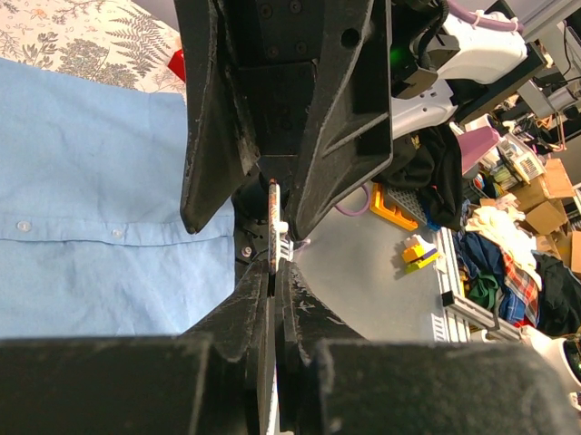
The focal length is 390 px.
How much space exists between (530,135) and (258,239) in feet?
12.308

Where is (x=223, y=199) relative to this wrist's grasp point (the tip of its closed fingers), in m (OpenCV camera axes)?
(-0.026, -0.029, 0.032)

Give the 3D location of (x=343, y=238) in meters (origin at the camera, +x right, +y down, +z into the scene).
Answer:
(0.093, 0.038, 0.694)

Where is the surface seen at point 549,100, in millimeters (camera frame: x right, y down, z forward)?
(526, -239, 799)

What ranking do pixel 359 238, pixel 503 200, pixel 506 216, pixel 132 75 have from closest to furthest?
1. pixel 132 75
2. pixel 359 238
3. pixel 506 216
4. pixel 503 200

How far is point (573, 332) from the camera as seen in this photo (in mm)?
1279

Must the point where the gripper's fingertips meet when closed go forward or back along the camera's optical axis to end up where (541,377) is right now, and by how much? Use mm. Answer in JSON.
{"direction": "back", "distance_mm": 117}

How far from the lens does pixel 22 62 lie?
47.4 cm

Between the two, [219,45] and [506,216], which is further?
[506,216]

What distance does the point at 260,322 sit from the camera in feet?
0.282

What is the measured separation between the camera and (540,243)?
3152mm

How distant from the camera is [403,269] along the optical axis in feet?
2.502

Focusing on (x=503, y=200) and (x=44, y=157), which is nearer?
(x=44, y=157)

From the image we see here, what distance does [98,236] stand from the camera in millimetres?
425

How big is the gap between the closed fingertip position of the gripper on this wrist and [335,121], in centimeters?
6.5

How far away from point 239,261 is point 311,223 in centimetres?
38.6

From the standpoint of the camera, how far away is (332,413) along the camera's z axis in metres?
0.030

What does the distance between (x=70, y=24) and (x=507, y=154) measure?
322.0 centimetres

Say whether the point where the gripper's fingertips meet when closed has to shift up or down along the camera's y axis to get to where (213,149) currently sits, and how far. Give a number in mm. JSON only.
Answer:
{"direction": "up", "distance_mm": 50}

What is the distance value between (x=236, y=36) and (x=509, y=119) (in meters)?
1.383

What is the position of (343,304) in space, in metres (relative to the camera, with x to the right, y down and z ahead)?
(0.083, 0.138, 0.617)

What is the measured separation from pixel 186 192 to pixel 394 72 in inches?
7.81

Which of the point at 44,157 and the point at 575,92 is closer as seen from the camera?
the point at 44,157

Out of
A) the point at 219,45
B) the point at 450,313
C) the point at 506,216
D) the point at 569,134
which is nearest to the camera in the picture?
the point at 219,45

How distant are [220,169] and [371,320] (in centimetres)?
53.0

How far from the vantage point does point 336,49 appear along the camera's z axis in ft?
0.493

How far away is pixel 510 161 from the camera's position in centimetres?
302.2
